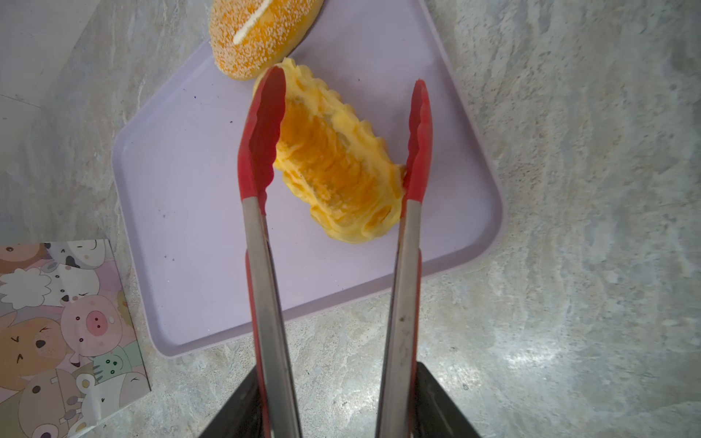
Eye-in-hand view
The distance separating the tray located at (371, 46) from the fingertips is 0.211 metres.
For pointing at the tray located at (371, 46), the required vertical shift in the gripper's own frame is up.
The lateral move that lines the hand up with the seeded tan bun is 0.057 metres to the left.
